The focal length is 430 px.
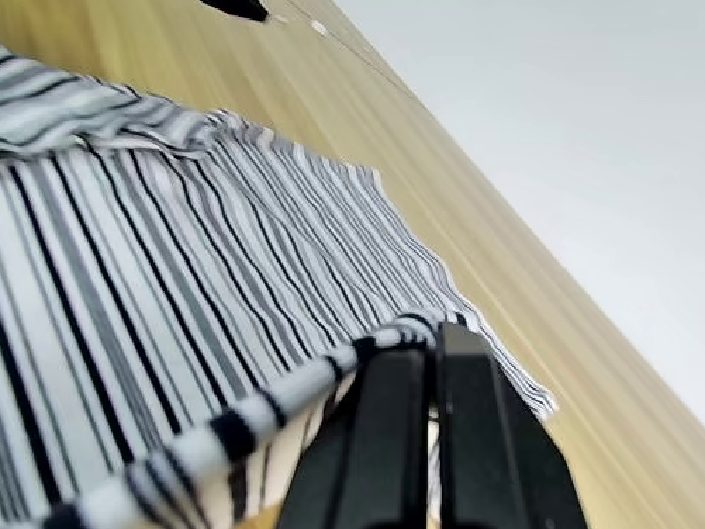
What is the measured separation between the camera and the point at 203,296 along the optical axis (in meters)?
0.229

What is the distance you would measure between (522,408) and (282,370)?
177 mm

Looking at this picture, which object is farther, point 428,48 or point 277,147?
point 428,48

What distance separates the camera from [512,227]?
0.645 meters

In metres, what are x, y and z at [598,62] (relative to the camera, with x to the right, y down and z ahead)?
(0.349, -0.285, 0.604)

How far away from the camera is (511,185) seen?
2.266 feet

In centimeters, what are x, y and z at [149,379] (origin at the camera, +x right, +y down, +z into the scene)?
(-8.6, 4.9, 18.8)

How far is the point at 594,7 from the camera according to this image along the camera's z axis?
0.606 meters

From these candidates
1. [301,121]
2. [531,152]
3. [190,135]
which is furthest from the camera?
[531,152]

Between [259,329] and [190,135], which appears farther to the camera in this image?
[190,135]

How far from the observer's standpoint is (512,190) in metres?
0.690

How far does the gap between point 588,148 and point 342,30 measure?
18.56 inches

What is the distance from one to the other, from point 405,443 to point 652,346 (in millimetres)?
660

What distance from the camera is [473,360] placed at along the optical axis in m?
0.070

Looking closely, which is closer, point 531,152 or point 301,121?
point 301,121

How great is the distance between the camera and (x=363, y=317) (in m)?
0.291

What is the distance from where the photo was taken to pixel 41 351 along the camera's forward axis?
173 mm

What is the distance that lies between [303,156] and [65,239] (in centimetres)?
24.3

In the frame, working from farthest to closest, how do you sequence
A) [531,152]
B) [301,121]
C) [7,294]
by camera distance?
[531,152], [301,121], [7,294]

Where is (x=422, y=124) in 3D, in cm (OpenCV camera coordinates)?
(11.8, -23.0, 72.1)

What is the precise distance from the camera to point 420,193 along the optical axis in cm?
53.0

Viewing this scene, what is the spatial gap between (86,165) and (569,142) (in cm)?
61.7

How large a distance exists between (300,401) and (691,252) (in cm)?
65.1
